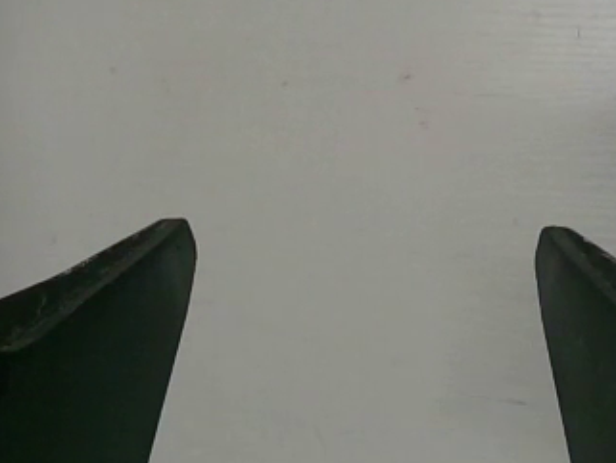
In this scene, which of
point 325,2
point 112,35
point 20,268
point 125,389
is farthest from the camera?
point 20,268

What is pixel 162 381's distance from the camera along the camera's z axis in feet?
0.476

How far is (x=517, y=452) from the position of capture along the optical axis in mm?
324

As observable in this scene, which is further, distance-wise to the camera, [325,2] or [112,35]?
[112,35]

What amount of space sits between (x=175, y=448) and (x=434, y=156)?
0.798ft

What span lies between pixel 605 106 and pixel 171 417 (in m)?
0.299

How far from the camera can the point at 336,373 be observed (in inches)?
14.48

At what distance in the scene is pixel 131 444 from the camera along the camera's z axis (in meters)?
0.128

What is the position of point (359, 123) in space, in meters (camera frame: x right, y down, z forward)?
(0.023, -0.047, 0.324)

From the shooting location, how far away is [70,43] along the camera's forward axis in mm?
419

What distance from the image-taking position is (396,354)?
0.345 m

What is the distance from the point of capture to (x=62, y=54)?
0.426 m

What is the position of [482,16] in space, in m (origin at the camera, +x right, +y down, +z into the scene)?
(0.068, -0.083, 0.280)

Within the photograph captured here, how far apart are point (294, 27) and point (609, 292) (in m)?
0.251

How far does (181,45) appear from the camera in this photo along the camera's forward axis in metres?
0.370

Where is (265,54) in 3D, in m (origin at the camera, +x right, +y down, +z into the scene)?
(-0.019, -0.081, 0.342)

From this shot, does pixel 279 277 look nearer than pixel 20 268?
Yes

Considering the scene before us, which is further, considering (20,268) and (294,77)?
(20,268)

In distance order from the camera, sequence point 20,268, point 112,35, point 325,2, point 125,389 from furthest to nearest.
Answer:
point 20,268
point 112,35
point 325,2
point 125,389

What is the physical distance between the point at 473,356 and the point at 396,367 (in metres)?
0.040

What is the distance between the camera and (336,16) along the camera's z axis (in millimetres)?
316

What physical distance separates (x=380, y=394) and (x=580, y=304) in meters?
0.246

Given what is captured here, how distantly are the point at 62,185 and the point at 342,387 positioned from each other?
207 mm
